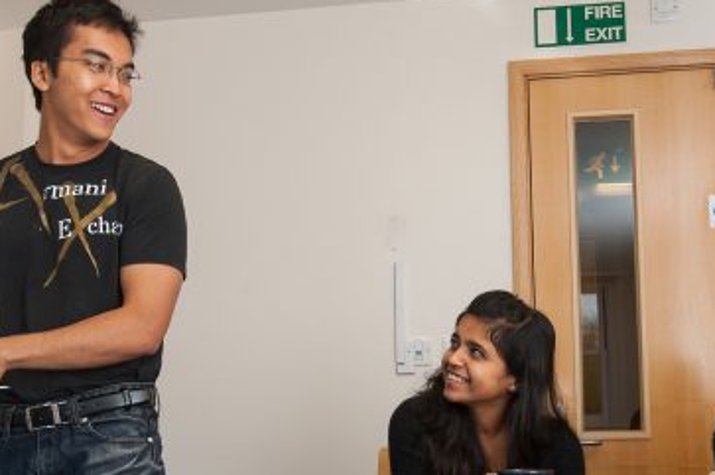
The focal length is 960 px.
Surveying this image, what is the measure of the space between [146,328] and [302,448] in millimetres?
1604

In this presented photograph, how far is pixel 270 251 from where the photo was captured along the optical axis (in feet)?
10.6

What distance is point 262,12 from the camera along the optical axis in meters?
3.41

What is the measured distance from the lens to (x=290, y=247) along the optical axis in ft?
10.6

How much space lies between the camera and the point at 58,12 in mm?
1858

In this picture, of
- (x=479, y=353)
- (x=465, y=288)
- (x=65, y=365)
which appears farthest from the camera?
(x=465, y=288)

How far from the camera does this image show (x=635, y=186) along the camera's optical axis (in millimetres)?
3123

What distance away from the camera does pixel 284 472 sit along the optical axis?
310cm

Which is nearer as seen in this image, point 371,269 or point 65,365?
point 65,365

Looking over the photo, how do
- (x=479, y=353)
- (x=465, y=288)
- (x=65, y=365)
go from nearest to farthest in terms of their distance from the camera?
(x=65, y=365) → (x=479, y=353) → (x=465, y=288)

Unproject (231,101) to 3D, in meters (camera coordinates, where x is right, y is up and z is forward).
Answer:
(-0.43, 0.46, 3.36)

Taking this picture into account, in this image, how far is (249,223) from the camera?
3.27 meters

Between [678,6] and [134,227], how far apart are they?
2.16 meters

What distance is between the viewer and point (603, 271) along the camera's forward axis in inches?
122

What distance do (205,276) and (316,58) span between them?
83 centimetres

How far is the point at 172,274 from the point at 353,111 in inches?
66.5

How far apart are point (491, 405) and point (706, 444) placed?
1241mm

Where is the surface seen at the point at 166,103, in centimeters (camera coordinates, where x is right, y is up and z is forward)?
(-66, 46, 340)

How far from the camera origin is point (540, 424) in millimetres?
1933

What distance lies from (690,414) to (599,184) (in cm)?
79

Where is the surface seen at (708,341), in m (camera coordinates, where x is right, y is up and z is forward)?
(1.11, -0.33, 2.99)

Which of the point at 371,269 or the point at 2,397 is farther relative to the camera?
the point at 371,269

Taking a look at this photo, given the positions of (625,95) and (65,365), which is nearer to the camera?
(65,365)
